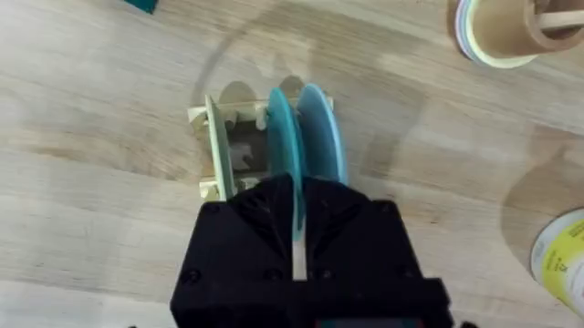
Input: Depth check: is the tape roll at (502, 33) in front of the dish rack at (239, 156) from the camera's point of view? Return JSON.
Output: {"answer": true}
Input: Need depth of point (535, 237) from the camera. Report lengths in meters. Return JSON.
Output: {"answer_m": 0.372}
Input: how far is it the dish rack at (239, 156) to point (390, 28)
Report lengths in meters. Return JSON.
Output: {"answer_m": 0.178}
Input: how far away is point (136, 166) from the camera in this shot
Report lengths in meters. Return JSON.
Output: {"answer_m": 0.306}
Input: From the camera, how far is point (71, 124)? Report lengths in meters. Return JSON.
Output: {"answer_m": 0.291}
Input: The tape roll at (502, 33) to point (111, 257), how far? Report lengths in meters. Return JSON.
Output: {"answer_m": 0.397}
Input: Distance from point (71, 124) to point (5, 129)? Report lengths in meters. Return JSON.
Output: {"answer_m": 0.055}
